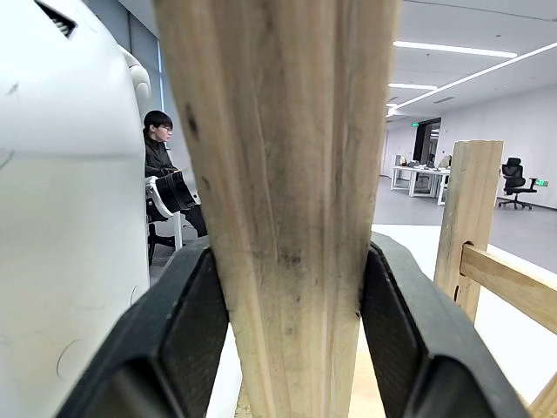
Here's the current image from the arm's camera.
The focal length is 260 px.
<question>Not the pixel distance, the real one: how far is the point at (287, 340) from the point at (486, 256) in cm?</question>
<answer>19.6 centimetres</answer>
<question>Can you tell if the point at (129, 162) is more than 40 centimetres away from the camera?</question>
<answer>no</answer>
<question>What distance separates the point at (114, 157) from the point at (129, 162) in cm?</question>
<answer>1.9 centimetres</answer>
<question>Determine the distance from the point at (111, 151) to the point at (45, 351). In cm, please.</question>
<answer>12.0 centimetres</answer>
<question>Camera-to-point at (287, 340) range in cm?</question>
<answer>8.8 centimetres</answer>
